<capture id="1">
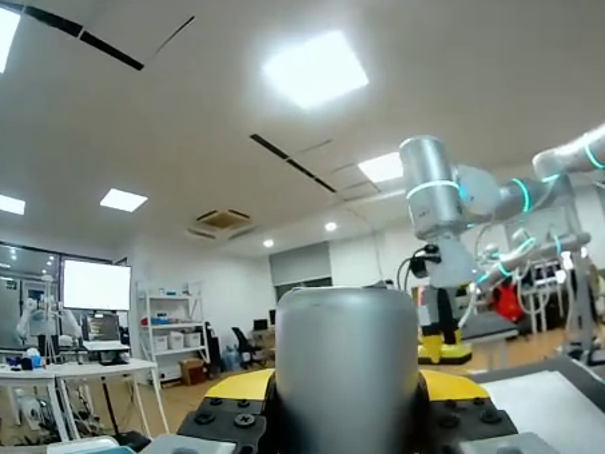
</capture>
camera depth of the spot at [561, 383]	1.1 feet
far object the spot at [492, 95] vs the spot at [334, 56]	the spot at [492, 95]
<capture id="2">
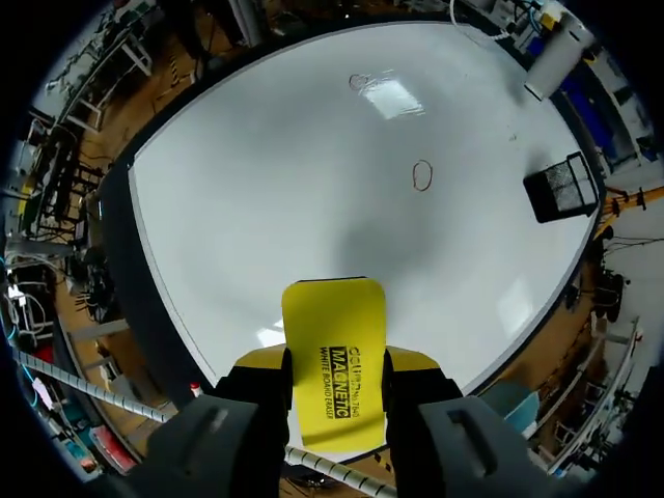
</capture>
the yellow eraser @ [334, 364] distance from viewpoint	0.3 feet
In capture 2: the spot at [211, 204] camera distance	0.7 feet
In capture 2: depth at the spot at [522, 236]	0.7 feet
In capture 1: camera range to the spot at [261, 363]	17.0 feet
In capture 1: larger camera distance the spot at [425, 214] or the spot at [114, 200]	the spot at [114, 200]
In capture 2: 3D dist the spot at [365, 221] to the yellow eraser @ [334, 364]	0.5 feet
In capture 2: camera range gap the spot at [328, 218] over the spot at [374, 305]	0.4 feet
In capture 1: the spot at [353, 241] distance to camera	18.5 feet
